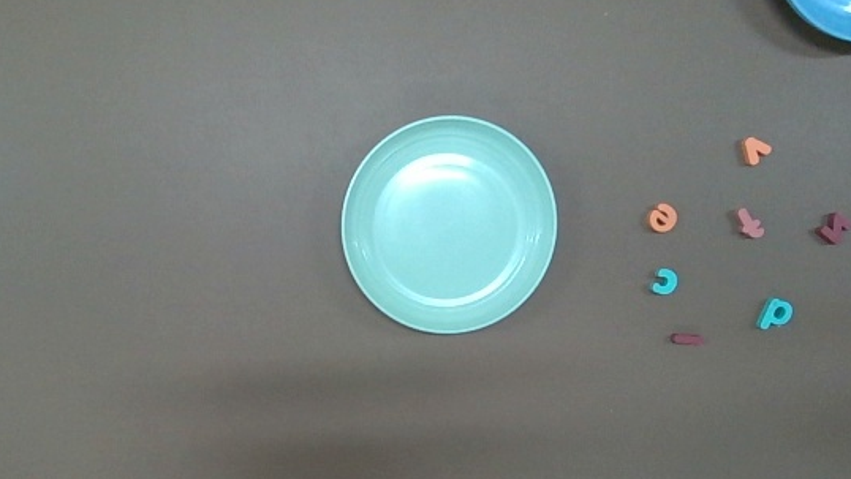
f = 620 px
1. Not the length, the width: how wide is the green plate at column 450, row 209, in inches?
Close to 7.7 inches.
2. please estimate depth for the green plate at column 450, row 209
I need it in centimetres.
57.5 centimetres.
